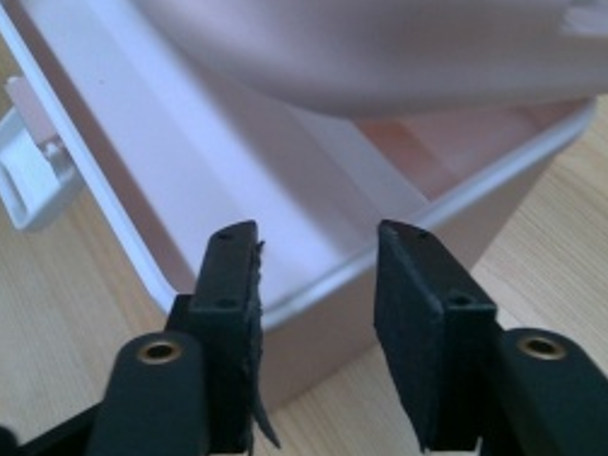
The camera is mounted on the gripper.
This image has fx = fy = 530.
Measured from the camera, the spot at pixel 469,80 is eleven centimetres away.
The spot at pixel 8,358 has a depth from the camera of twenty-five centimetres.
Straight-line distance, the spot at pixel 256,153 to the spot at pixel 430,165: six centimetres.
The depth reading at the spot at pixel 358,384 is twenty-five centimetres.
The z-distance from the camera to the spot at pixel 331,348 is twenty centimetres.
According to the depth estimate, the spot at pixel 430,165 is nineteen centimetres from the camera.
